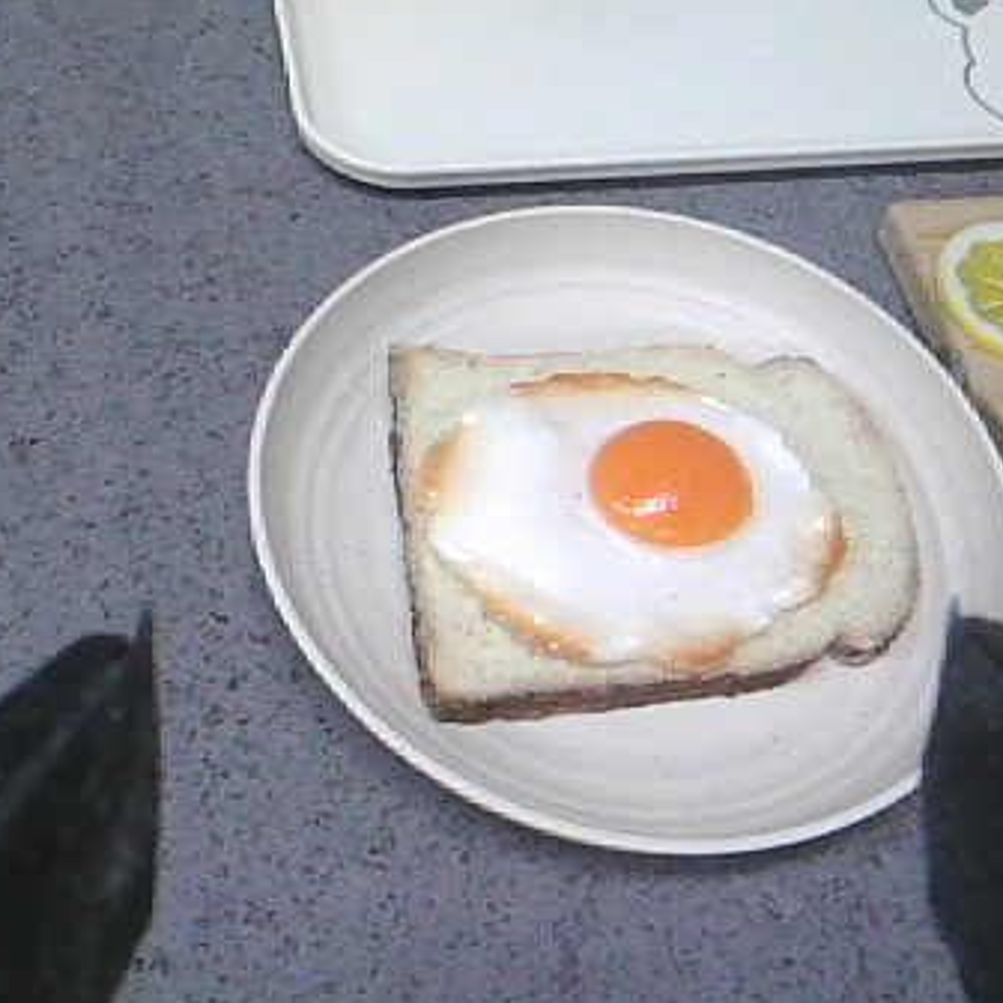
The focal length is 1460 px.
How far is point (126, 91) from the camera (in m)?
0.48
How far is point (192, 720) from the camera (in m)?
0.34
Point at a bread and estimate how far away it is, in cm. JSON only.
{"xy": [479, 667], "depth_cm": 34.3}
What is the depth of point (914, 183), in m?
0.51
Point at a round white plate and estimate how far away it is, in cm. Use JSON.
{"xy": [795, 759], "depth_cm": 35.3}
